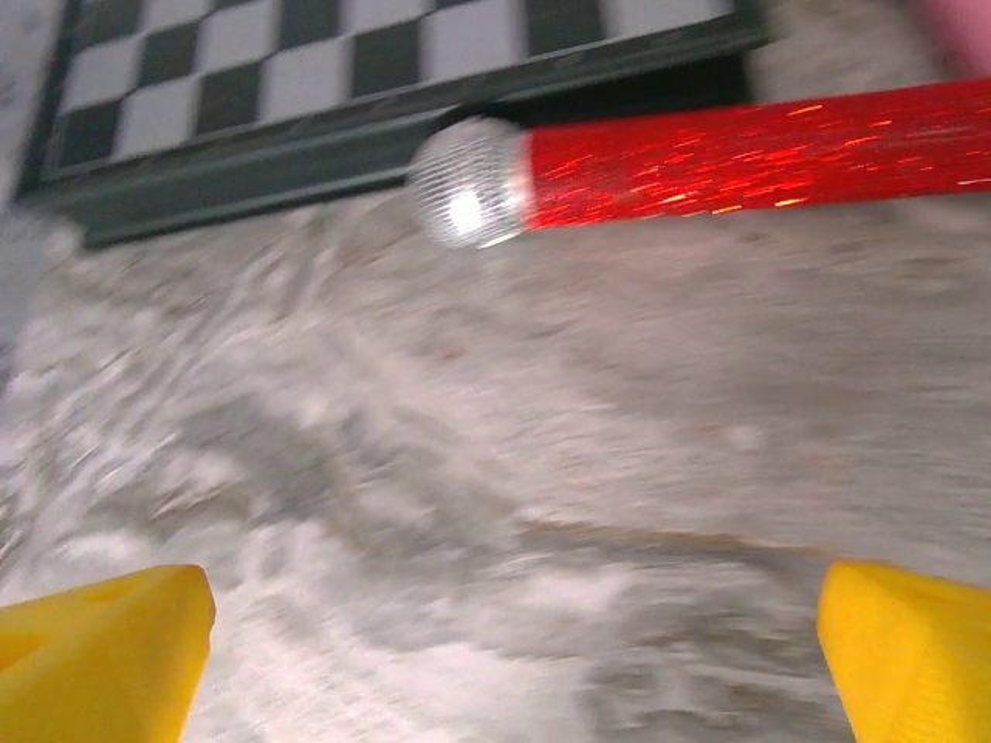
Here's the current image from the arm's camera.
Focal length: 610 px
What planar nudge makes the fingers point straight at the red glitter handle at <917, 140>?
=> 13.9 centimetres to the right, then 5.5 centimetres up
What left-right and up-down translation of the end effector aligns it with the pink tube at <962, 39>, leaving depth alone?
=> 17.5 centimetres to the right, then 8.8 centimetres up
distance from camera to the pink tube at <962, 39>?
=> 23.5 centimetres
Along the line the hand is pointing, how far ahead of the fingertips does the red glitter handle at <917, 140> lie?
=> 15.3 centimetres
